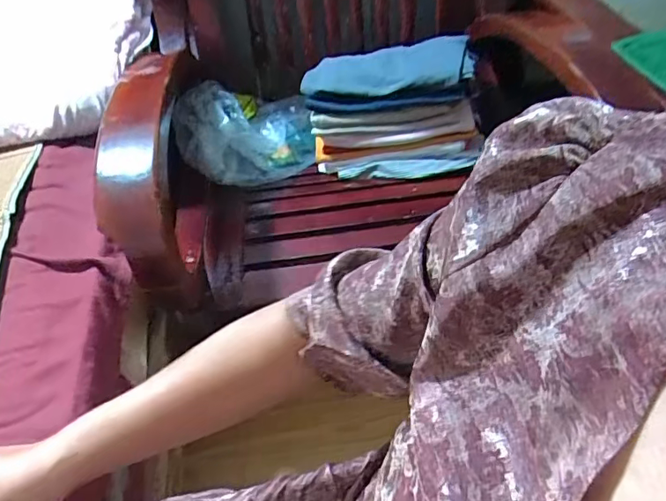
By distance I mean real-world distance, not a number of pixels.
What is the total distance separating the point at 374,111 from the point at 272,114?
9.62 inches

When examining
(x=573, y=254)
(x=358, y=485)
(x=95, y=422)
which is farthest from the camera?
(x=358, y=485)

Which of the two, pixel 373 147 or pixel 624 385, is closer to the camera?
pixel 624 385

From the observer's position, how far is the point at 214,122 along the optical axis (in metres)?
0.946

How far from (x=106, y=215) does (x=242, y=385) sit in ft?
0.868

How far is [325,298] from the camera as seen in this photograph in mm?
397

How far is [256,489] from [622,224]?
43.5 centimetres

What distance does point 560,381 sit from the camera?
0.235m

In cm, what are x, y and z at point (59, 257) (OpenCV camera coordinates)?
(-33.3, 0.8, 64.5)

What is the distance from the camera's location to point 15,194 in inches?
27.56

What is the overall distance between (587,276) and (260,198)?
2.363ft

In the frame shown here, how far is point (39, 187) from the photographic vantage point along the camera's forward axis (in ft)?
2.396

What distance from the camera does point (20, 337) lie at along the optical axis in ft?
1.879

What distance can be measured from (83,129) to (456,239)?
698mm

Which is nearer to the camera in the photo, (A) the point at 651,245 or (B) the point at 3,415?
(A) the point at 651,245

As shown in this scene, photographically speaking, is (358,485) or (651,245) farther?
(358,485)

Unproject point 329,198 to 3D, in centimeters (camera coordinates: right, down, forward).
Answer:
(-0.5, -8.7, 88.4)

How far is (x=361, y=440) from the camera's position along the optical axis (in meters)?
0.939

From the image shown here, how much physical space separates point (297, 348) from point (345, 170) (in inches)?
21.53

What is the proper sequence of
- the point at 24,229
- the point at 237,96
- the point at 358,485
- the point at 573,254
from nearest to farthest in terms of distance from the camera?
1. the point at 573,254
2. the point at 358,485
3. the point at 24,229
4. the point at 237,96

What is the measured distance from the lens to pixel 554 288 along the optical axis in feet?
0.828

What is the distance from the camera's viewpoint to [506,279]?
0.260 m

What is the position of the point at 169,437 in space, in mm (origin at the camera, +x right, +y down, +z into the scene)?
(-131, 150, 425)
